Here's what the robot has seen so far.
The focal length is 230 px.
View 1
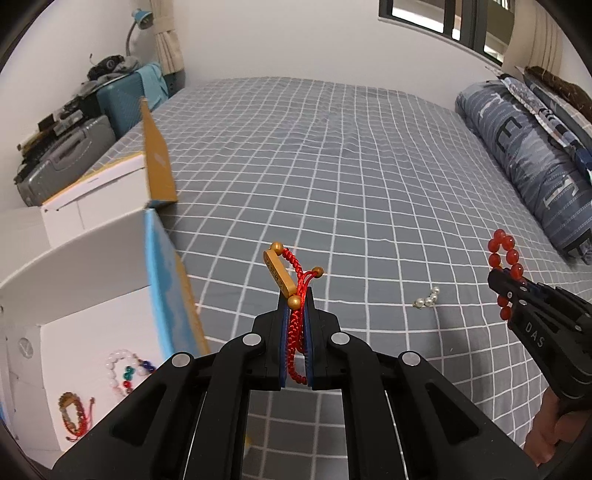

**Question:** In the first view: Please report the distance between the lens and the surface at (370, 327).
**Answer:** 24.0 centimetres.

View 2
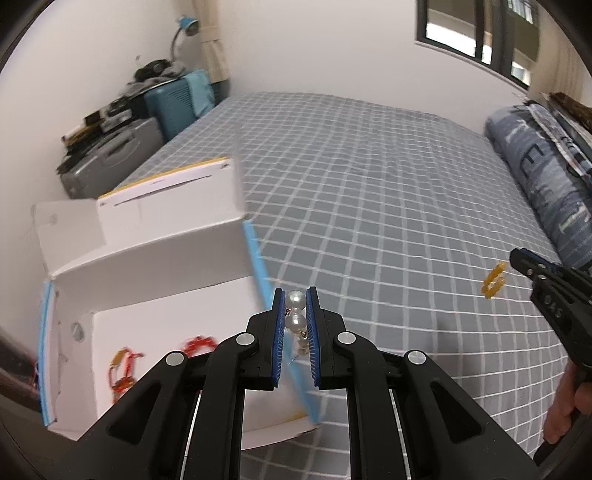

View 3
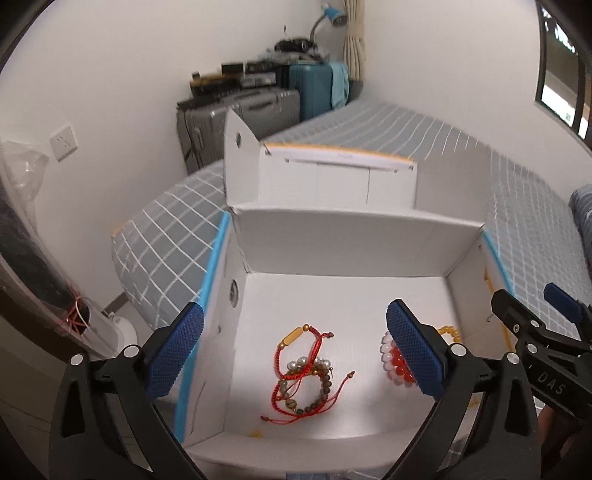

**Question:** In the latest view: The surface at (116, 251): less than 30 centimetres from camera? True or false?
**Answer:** False.

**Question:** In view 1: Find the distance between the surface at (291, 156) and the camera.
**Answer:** 49.9 centimetres.

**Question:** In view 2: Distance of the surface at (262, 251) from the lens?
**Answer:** 38.6 centimetres.

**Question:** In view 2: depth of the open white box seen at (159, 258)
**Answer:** 25.6 centimetres.

